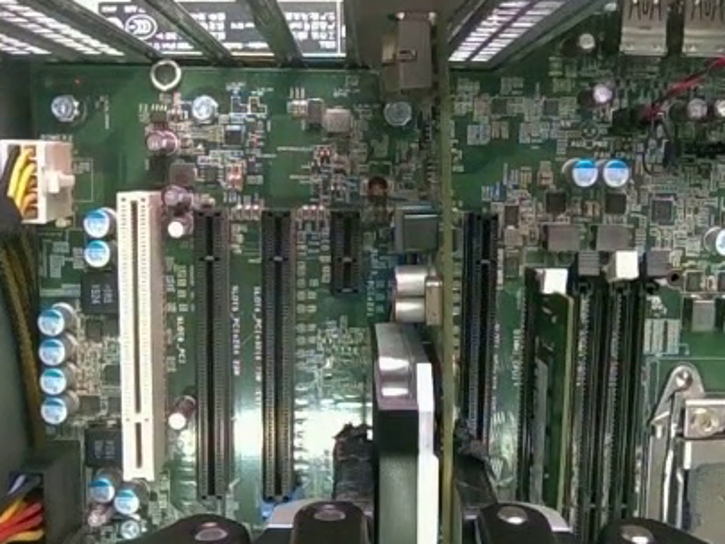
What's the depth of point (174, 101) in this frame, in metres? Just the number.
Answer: 0.211
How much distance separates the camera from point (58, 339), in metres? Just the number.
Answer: 0.214
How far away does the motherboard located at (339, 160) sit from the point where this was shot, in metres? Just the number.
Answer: 0.214
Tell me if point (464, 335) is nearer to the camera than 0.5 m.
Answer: yes
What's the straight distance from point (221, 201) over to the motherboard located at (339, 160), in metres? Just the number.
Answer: 0.038
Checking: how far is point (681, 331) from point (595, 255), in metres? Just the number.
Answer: 0.045
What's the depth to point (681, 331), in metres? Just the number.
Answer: 0.222
